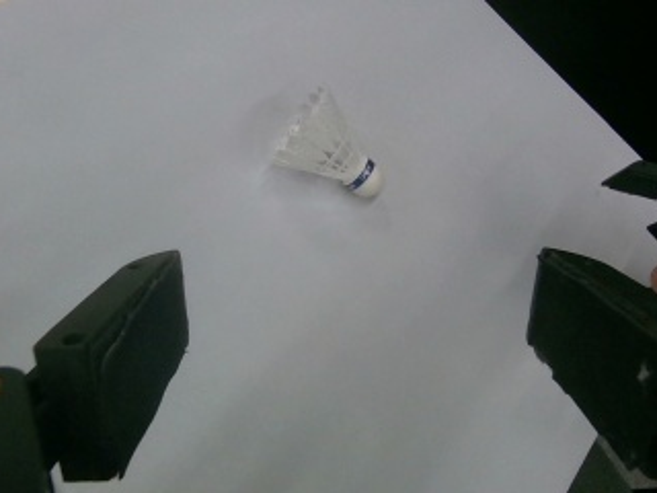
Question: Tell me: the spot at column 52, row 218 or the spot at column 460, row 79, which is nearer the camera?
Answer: The spot at column 52, row 218.

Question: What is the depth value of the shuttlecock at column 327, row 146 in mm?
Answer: 290 mm.

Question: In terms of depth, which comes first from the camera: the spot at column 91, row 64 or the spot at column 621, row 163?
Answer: The spot at column 91, row 64.

